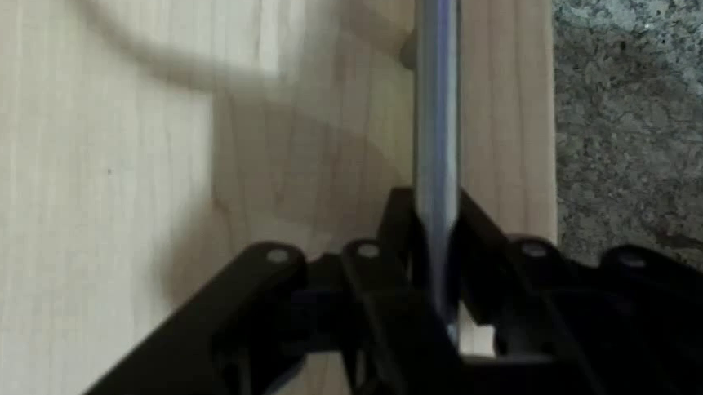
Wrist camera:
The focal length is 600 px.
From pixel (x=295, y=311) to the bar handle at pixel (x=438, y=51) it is 8 cm.
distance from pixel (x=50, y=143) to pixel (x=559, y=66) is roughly 56 cm
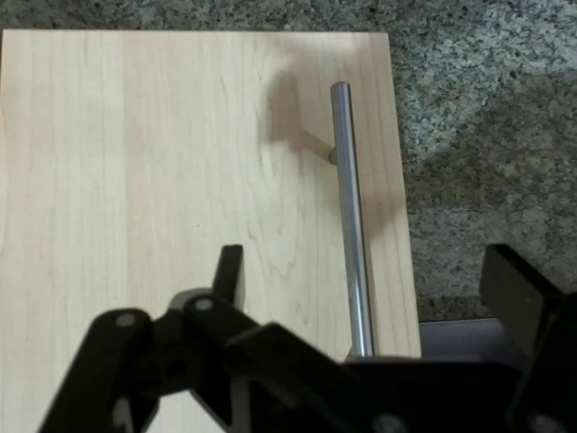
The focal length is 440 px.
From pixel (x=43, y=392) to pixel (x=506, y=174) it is 58 cm.
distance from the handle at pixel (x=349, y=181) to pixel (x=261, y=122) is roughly 8 cm
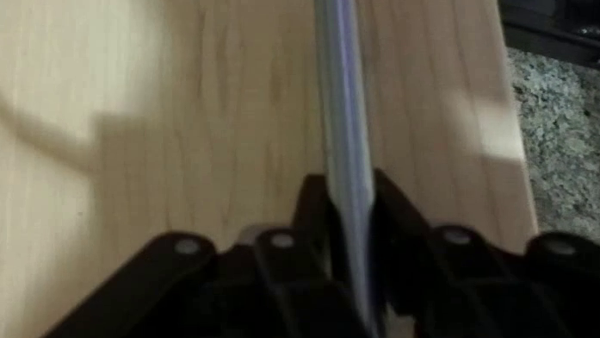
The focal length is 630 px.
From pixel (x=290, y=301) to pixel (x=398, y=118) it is 9 cm.
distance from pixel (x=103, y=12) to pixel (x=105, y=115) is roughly 4 cm
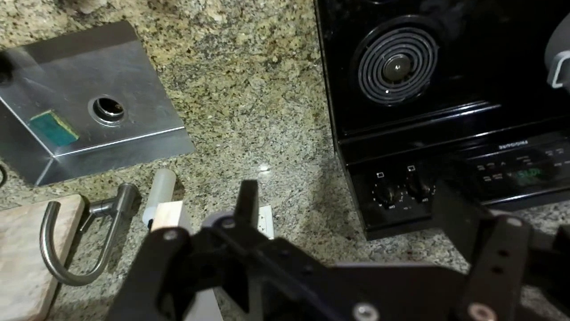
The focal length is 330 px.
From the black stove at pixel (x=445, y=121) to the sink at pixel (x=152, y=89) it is 87 cm.
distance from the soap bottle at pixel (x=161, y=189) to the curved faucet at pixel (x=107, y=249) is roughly 21 cm
